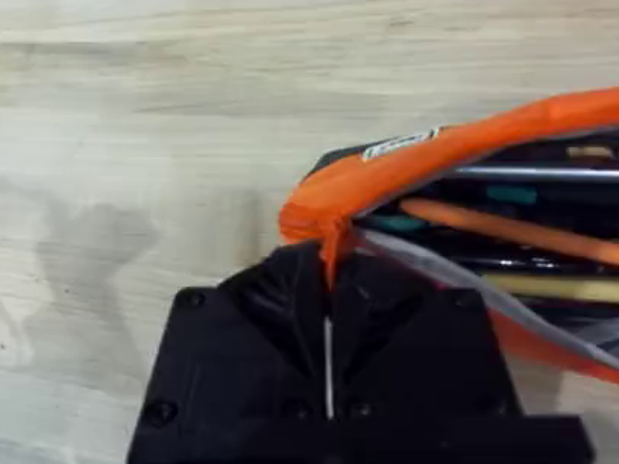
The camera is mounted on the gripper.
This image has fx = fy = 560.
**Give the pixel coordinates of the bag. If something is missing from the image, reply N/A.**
(560, 241)

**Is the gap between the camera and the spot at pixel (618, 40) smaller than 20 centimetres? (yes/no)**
No.

